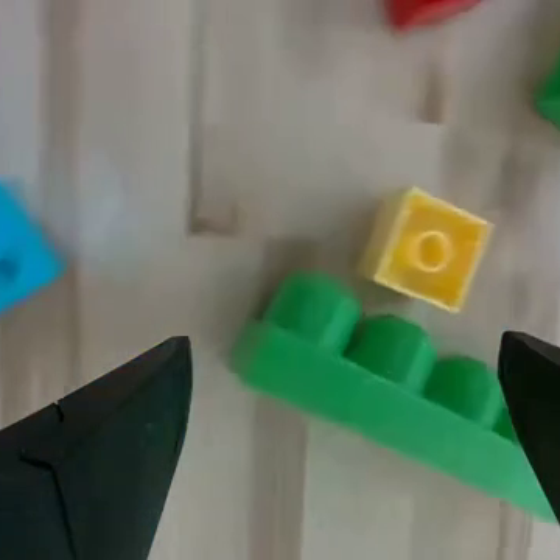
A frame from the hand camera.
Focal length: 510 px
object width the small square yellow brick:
36 millimetres
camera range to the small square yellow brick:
166 millimetres
